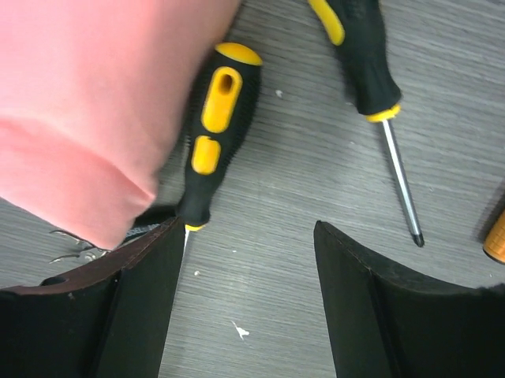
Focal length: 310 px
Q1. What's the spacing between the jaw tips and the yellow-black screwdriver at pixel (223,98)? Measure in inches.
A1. 2.3 inches in a straight line.

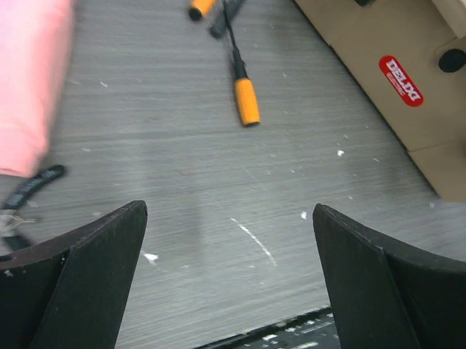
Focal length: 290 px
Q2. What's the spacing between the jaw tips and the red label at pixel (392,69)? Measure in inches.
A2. 12.9 inches in a straight line.

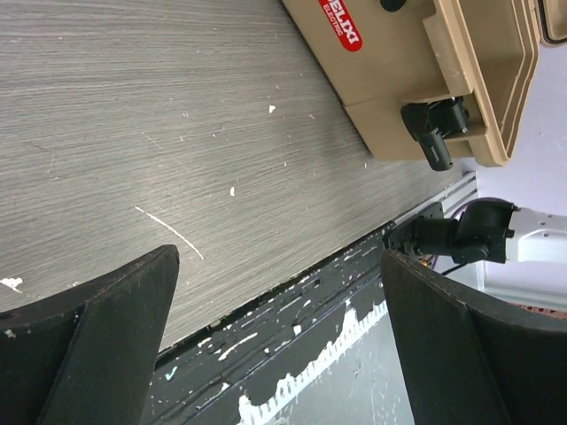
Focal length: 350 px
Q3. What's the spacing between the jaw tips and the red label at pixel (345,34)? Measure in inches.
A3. 12.1 inches in a straight line.

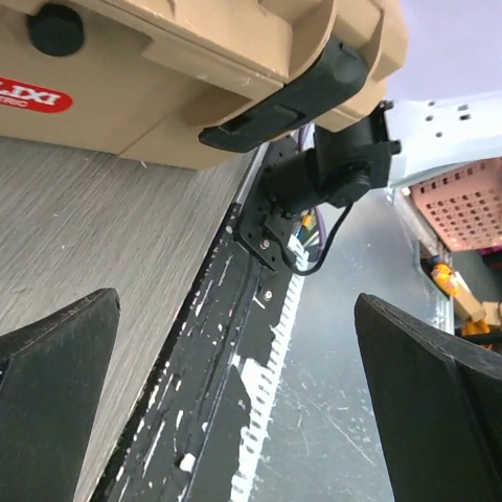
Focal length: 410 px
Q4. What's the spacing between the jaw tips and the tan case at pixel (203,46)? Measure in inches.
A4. 4.4 inches in a straight line.

